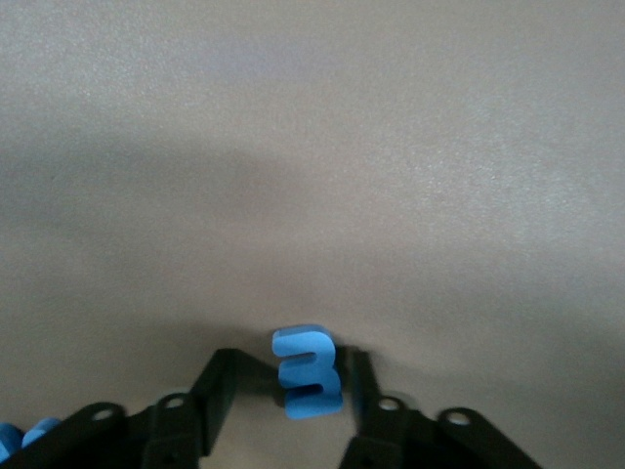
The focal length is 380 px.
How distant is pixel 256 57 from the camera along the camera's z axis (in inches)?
5.36

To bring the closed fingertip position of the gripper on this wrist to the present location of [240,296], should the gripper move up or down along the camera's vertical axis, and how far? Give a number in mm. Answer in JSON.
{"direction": "up", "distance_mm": 39}

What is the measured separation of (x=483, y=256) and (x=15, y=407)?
201 mm

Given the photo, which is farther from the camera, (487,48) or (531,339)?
(531,339)

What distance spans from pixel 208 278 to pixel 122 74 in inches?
3.18

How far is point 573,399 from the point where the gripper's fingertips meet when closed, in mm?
124

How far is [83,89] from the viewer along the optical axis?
13.5 cm

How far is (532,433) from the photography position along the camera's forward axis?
167mm

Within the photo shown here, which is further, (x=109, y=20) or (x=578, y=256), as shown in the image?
(x=578, y=256)

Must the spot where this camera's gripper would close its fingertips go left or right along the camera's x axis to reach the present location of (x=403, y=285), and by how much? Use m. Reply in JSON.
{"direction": "right", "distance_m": 0.046}

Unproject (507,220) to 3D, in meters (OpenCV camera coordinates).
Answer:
(0.077, -0.007, 0.150)

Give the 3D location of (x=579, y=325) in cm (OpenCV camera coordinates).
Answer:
(11.2, 3.7, 15.9)

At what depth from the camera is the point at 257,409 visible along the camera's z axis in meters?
0.16

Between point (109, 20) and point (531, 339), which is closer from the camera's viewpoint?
point (109, 20)

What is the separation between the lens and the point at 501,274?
15.4cm

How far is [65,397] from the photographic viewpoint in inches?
6.07

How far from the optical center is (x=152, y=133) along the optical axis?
0.14 metres

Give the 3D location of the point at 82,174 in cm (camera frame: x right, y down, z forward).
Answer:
(-8.7, -2.4, 14.0)

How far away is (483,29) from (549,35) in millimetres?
25

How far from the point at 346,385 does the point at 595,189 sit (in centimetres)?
12.9

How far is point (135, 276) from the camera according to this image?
147 millimetres

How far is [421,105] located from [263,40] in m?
0.06

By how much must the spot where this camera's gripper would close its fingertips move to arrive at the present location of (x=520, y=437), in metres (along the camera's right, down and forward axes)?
(0.102, 0.026, 0.003)

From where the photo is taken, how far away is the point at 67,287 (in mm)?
147

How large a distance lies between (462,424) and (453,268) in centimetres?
6.5
